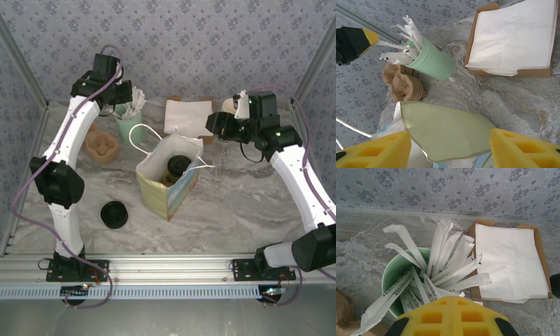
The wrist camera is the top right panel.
> For alignment with the mint cup near column 433, row 61, is a left correction of the hand required?
Yep.
> distance from camera to the mint cup near column 433, row 61? Roughly is fine.
43 cm or so.
